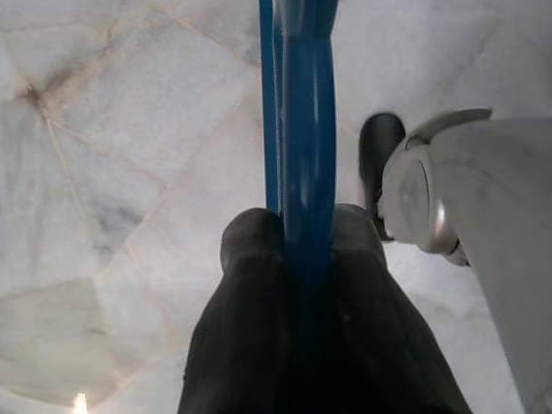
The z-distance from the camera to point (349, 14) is 564 mm.
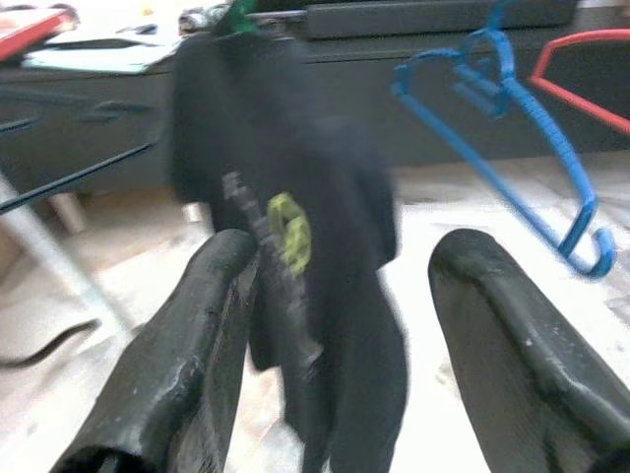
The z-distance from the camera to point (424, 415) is 826 mm.
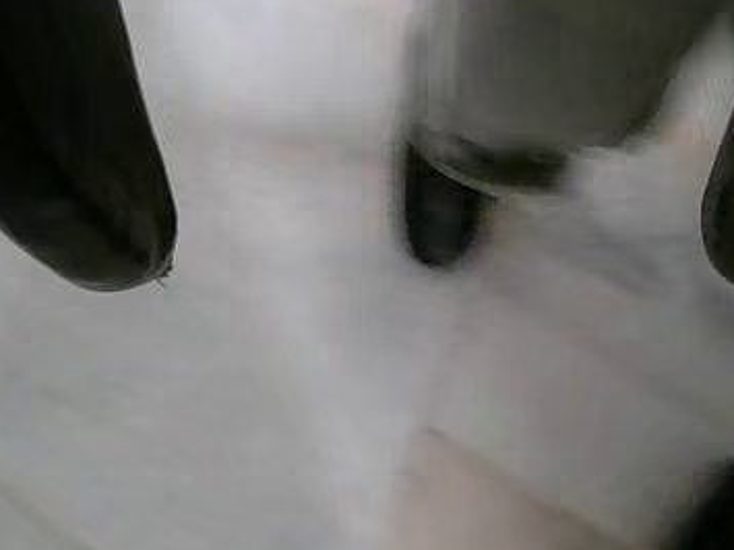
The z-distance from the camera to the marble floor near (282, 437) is 611 mm.
